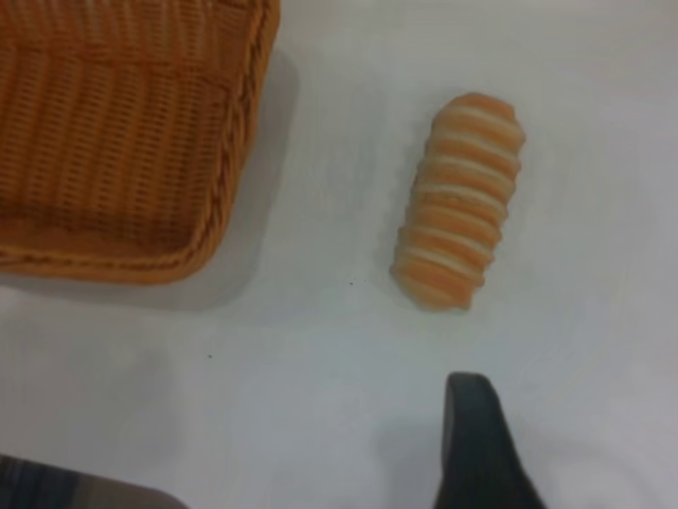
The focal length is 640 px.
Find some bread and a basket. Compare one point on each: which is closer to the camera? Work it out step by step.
Bread: at (464, 185), depth ≈ 39.9 cm
Basket: at (130, 95), depth ≈ 45.5 cm
Compare the depths: 39.9 < 45.5
Answer: bread
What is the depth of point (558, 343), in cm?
41.5
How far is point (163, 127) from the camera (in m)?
0.450
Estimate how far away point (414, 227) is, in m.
0.400
